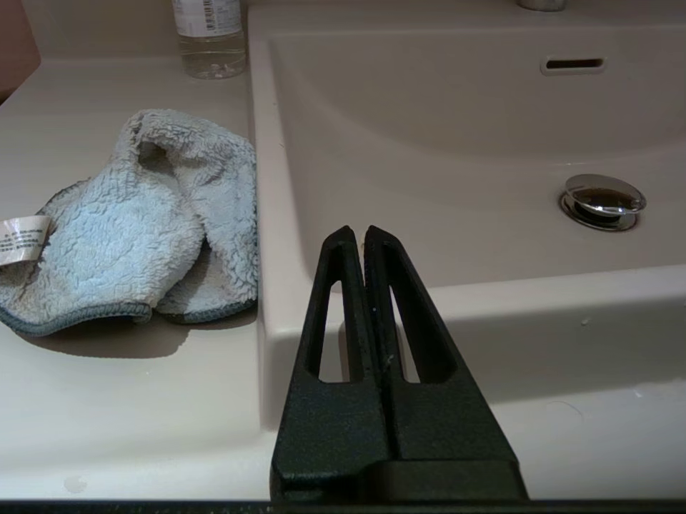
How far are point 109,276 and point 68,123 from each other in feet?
0.852

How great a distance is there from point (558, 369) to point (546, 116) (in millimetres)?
350

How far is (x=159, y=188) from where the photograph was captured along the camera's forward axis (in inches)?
8.03

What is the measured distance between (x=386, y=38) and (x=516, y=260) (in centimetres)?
22.5

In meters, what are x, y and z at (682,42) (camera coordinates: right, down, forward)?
(0.324, -0.206, 0.463)

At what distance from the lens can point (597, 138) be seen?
476 millimetres

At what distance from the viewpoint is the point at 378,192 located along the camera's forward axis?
382mm

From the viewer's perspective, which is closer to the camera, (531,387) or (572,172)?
(531,387)

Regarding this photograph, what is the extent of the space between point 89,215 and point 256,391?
0.345 ft

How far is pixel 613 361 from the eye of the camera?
18.9cm

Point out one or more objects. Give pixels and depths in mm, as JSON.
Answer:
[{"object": "counter", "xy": [3, 399], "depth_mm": 188}]

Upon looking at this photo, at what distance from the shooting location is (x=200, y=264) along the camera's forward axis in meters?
0.211

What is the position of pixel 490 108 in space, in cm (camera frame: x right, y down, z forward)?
(14.0, -14.2, 45.3)

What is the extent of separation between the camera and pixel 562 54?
0.449 metres

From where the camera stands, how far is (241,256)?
0.208 metres

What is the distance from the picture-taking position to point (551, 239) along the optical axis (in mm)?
372

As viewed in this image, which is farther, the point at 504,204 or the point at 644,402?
the point at 504,204
